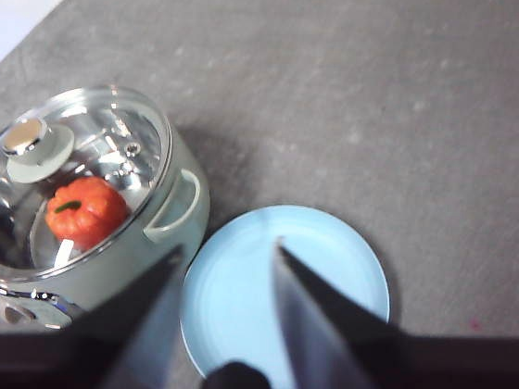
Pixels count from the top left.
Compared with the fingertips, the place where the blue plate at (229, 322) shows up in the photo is lower.
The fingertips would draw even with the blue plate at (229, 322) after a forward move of 22.3 cm.
